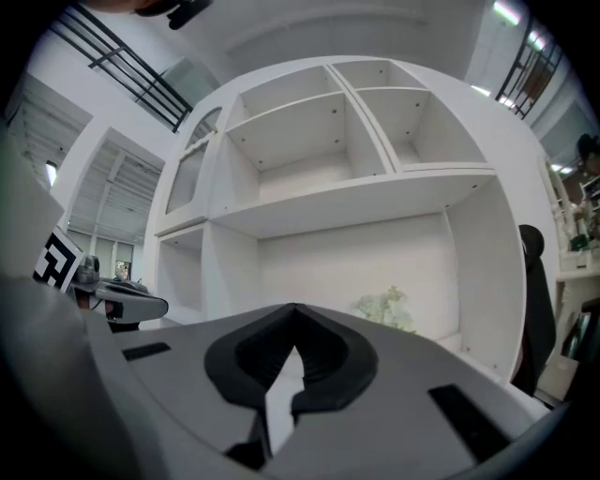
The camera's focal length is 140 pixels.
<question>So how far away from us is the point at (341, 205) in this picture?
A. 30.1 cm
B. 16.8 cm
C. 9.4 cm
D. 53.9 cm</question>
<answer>A. 30.1 cm</answer>
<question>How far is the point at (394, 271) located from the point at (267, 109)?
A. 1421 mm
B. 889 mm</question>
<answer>B. 889 mm</answer>
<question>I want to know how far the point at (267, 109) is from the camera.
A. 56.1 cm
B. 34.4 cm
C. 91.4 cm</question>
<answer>A. 56.1 cm</answer>
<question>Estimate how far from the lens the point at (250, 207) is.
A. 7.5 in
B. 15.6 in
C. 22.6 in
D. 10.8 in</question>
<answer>D. 10.8 in</answer>
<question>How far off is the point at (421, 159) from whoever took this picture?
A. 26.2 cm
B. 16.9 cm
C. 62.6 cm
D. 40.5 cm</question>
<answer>D. 40.5 cm</answer>
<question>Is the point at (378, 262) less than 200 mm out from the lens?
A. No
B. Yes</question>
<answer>A. No</answer>
